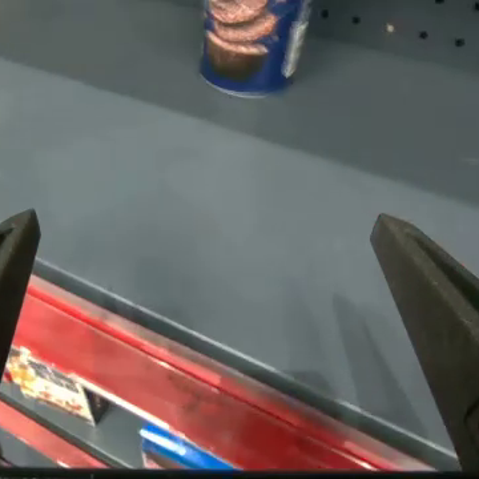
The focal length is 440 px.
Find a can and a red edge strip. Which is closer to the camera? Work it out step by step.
Can: at (254, 27), depth ≈ 26.3 cm
Red edge strip: at (234, 417), depth ≈ 17.7 cm
Compare the depths: 17.7 < 26.3
Closer: red edge strip
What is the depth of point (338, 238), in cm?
23.2
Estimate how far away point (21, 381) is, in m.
0.502
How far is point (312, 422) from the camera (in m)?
0.165
